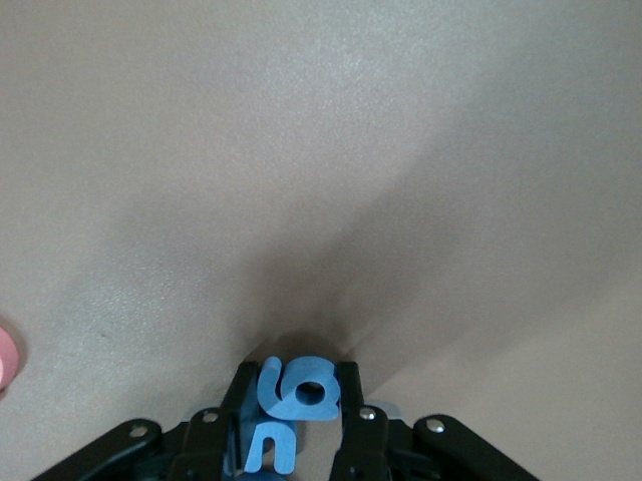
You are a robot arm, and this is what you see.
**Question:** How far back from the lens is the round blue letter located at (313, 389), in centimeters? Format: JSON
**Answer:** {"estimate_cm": 15.5}

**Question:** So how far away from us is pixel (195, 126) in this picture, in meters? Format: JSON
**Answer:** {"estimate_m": 0.139}

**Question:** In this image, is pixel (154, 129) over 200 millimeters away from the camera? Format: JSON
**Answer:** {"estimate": false}

